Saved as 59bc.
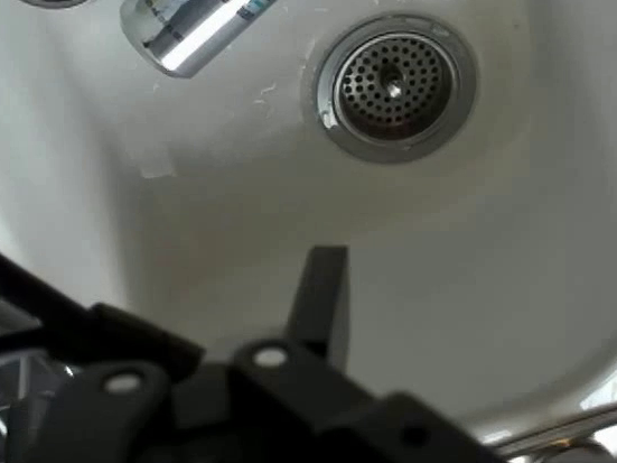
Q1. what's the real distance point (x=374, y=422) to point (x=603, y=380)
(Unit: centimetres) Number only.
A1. 40.9

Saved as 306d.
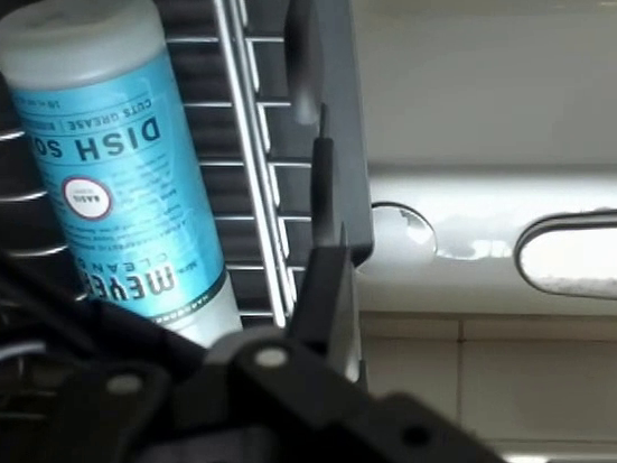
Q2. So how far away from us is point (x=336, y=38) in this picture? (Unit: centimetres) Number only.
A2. 34.8

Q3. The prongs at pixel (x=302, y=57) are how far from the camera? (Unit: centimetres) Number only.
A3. 29.8

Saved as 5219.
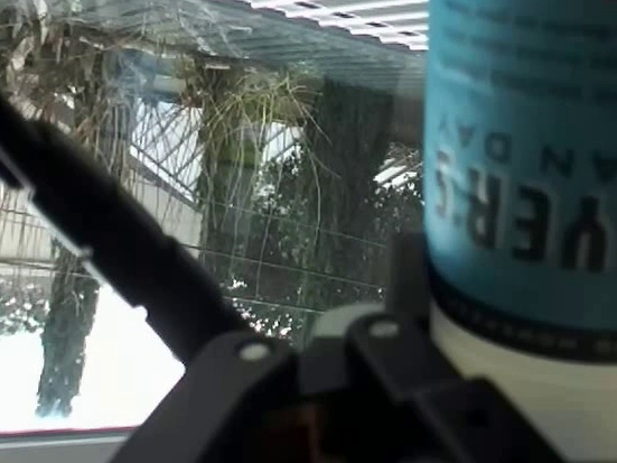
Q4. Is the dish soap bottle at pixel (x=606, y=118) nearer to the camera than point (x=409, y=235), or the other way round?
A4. dish soap bottle at pixel (x=606, y=118)

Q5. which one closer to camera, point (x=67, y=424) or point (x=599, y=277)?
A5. point (x=599, y=277)

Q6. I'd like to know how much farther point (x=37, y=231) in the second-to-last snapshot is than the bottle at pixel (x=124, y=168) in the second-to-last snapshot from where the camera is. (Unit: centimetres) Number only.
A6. 10.1

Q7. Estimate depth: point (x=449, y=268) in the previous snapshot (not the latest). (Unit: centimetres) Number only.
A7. 46.6

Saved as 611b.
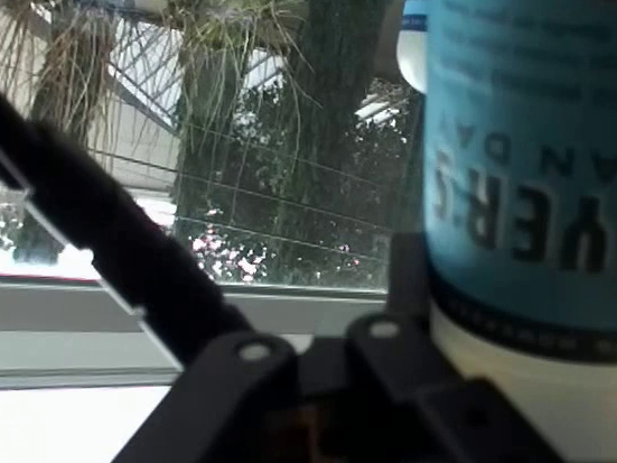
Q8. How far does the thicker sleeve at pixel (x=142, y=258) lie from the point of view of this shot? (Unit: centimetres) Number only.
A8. 14.7

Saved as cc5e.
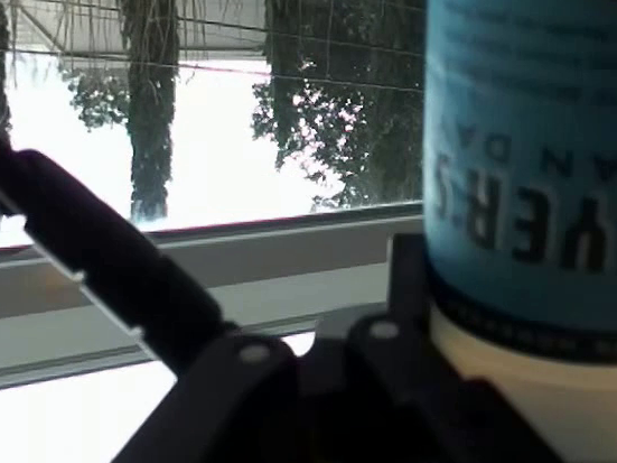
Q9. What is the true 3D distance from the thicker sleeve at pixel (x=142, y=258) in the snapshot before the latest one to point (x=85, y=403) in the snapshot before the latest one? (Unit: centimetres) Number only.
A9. 44.7

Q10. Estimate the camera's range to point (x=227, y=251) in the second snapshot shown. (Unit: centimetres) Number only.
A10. 41.7

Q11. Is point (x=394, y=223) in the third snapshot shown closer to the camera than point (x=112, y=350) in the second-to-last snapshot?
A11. no

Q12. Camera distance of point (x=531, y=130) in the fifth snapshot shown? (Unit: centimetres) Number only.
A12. 11.3

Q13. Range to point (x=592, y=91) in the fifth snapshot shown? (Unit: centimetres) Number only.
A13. 10.7

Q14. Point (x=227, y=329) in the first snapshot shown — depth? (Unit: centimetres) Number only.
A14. 58.7

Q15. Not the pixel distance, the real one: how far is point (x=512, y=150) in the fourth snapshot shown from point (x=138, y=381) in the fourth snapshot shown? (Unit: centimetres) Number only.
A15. 50.2

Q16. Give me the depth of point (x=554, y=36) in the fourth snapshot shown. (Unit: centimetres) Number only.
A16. 10.6

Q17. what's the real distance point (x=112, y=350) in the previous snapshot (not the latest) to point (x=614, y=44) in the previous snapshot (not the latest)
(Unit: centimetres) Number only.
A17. 51.3

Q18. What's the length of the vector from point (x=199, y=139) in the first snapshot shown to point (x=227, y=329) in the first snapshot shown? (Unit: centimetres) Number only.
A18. 13.3

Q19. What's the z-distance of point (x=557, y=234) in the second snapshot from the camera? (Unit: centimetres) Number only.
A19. 43.3

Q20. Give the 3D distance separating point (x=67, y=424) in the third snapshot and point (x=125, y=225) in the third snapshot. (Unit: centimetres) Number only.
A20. 46.8

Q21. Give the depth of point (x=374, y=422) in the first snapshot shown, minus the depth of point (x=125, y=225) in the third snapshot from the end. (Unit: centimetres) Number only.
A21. -4.9

